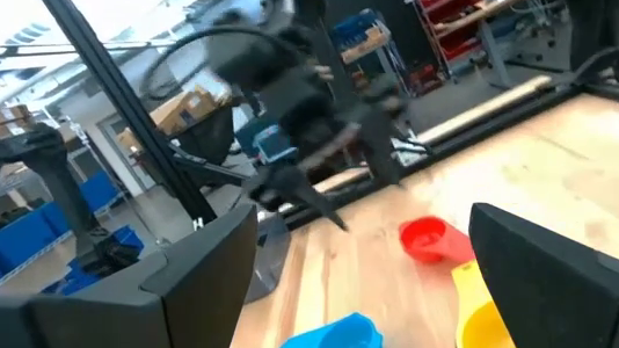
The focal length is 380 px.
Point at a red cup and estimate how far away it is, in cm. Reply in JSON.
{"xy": [425, 238], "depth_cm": 45.8}
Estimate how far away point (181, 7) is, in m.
4.786
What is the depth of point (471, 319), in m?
0.271
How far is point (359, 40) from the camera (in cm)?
284.4
